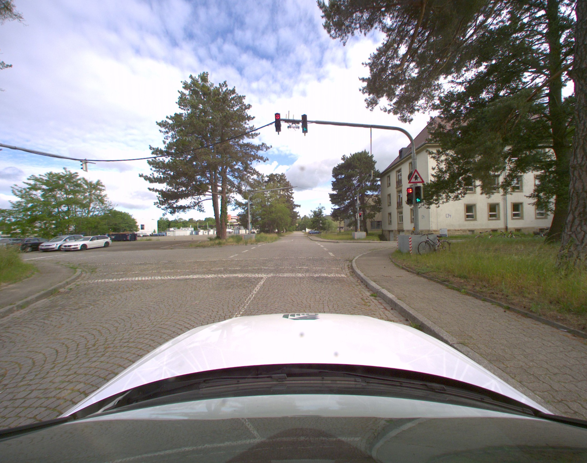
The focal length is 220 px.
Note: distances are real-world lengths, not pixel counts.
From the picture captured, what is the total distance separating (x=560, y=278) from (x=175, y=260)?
14674 millimetres

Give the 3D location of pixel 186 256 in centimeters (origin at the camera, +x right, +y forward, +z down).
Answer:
(-749, 1482, 172)

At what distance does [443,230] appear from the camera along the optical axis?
25860 mm

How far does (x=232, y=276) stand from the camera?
7517 millimetres

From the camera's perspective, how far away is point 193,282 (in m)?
6.85

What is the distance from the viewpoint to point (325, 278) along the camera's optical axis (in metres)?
7.13

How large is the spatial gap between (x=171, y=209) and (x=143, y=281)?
81.1ft

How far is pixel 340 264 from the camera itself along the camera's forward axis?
9.98m

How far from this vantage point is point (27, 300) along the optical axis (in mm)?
5299

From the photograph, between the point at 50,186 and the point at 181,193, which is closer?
the point at 181,193

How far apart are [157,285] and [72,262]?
11598 mm

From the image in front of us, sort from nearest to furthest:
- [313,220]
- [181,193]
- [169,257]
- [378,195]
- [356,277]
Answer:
[356,277] < [169,257] < [181,193] < [378,195] < [313,220]

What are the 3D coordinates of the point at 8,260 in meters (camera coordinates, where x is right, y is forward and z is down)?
(-9.61, 7.29, 1.00)

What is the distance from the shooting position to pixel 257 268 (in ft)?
29.0

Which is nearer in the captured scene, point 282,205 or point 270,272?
point 270,272

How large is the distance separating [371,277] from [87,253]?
83.7 ft

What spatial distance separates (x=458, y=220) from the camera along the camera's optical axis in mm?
28118

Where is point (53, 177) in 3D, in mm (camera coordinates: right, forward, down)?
(-32525, 29294, -7002)

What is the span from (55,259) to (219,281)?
16785 millimetres

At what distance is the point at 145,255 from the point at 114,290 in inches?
458

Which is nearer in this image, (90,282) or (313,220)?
(90,282)

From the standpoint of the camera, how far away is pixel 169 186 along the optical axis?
2411 centimetres

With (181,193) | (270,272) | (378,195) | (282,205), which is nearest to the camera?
(270,272)
